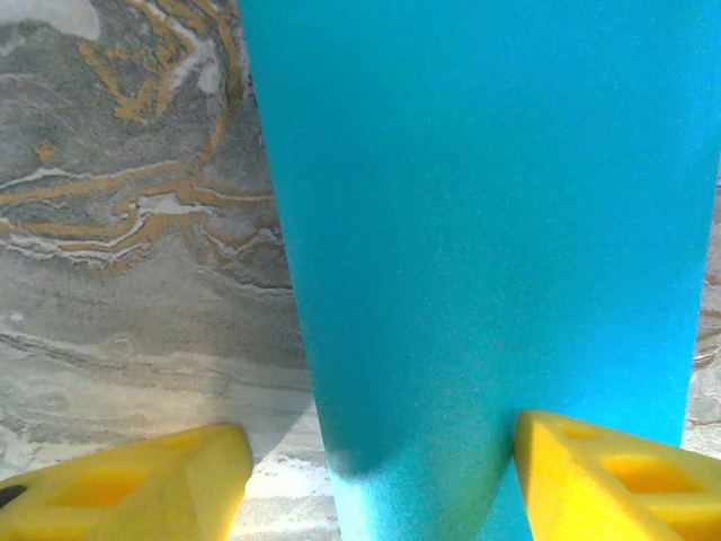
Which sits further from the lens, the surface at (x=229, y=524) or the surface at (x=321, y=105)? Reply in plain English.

Of the surface at (x=321, y=105) and the surface at (x=229, y=524), the one with the larger depth is the surface at (x=229, y=524).

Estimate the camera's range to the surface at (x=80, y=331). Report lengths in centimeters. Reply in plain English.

The surface at (x=80, y=331) is at a depth of 7.8 centimetres.

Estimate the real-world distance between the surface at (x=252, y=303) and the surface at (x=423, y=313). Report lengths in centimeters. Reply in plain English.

The distance of the surface at (x=252, y=303) from the surface at (x=423, y=313) is about 3.2 centimetres.

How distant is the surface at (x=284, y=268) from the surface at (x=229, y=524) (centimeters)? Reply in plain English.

The Euclidean distance from the surface at (x=229, y=524) to the surface at (x=284, y=268) measures 5.5 centimetres.

